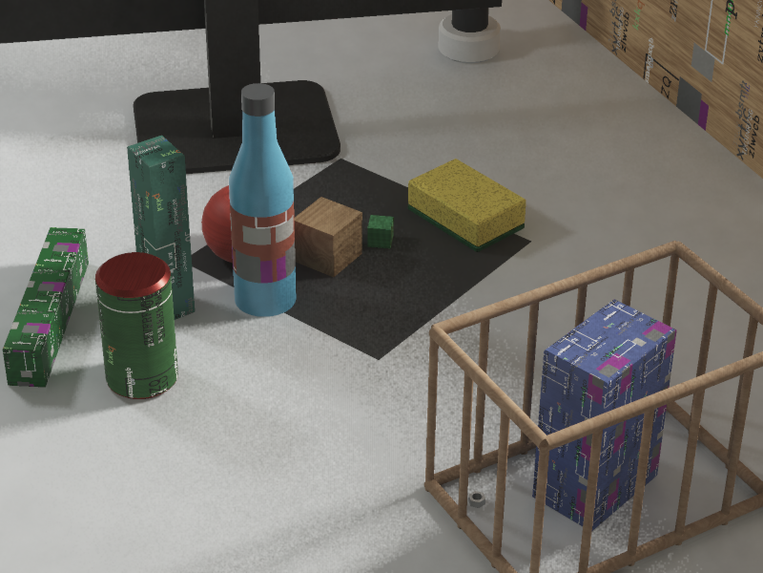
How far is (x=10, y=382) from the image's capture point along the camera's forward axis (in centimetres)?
161.3

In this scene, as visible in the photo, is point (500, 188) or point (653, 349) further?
point (500, 188)

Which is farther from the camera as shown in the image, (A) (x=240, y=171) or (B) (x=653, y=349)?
(A) (x=240, y=171)

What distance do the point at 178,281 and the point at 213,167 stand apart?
0.26m

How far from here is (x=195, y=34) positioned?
2.17 meters

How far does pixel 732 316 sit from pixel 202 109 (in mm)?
656

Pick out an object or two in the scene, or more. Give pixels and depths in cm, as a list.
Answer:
- monitor (227,62): 189.8 cm
- cube (380,231): 178.7 cm

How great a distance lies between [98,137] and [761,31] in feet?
2.39

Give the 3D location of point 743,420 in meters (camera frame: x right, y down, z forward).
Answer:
(0.288, 0.107, 1.409)

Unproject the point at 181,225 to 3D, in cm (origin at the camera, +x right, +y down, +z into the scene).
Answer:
(-18.6, -5.6, 164.3)

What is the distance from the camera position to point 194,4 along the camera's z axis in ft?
6.17

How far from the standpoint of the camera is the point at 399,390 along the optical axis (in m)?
1.62

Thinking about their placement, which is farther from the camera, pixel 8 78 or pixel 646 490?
pixel 8 78

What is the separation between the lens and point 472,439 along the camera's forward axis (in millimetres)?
1561

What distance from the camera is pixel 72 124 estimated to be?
78.36 inches

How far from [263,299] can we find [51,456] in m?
0.27

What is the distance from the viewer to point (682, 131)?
1991 mm

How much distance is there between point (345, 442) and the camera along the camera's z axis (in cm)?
155.6
